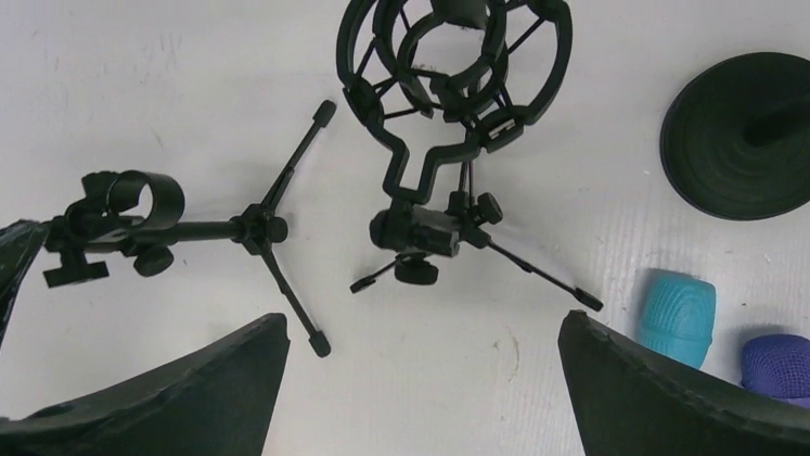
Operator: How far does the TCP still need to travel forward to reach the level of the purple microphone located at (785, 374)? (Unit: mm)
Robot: About 50 millimetres, forward only.
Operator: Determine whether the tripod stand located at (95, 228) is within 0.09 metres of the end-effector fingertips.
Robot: No.
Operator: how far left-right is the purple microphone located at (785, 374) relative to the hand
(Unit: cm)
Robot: For the purple microphone located at (785, 374): 22.4 centimetres right.
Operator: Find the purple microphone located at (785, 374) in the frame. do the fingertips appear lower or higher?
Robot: In the frame, the fingertips appear higher than the purple microphone located at (785, 374).
